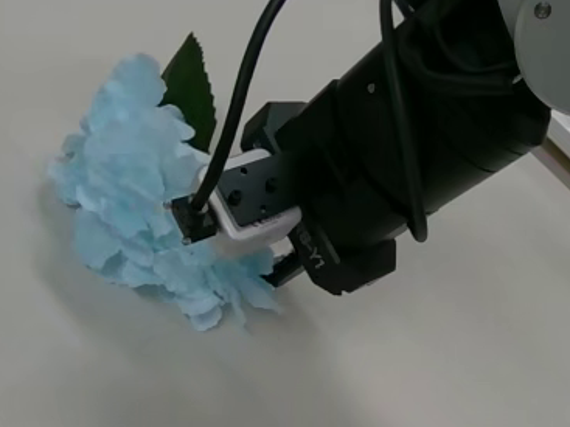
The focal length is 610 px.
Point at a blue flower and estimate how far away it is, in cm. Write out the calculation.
Location: (134, 187)
Edge pixels: (89, 111), (217, 324)
Size in pixels = √((217 − 89)² + (324 − 111)²) = 249 px
Physical size ≈ 14.6 cm
Depth = focal length × physical size ÷ size in pixels = 610 × 14.6 ÷ 249 = 35.8 cm
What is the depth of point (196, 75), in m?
0.381
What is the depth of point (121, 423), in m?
0.331
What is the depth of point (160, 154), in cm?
33.6
